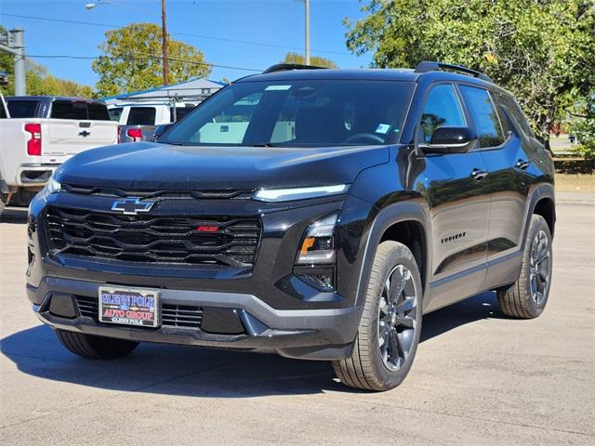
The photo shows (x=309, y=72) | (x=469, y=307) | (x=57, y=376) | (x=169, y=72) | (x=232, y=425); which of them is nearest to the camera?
(x=232, y=425)

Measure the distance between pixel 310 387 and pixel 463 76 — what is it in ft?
9.28

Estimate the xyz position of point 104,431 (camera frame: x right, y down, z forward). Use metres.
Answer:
(-0.93, 1.00, 4.43)

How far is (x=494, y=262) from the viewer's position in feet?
21.8

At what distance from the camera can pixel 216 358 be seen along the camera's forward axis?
6.01 metres

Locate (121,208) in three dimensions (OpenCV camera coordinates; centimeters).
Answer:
(-91, -7, 473)

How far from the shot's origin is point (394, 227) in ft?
17.6

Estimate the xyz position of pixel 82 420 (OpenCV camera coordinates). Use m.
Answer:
(-1.08, 0.99, 4.61)

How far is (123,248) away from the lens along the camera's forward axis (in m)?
4.78

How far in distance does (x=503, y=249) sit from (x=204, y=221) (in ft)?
9.83

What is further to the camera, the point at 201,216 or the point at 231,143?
the point at 231,143

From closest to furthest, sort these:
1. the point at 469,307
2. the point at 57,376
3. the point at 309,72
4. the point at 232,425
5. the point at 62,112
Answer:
the point at 232,425
the point at 57,376
the point at 309,72
the point at 469,307
the point at 62,112

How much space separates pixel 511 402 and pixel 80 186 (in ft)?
8.66

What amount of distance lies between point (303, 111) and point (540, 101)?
80.5 feet

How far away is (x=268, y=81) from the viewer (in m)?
6.57

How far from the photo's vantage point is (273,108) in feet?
20.3

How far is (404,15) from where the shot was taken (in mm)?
29547

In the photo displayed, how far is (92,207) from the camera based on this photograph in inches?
190

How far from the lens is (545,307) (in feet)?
26.5

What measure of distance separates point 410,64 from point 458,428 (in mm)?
28114

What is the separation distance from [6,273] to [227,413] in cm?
565

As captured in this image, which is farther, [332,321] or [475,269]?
[475,269]

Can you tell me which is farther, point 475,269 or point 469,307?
point 469,307
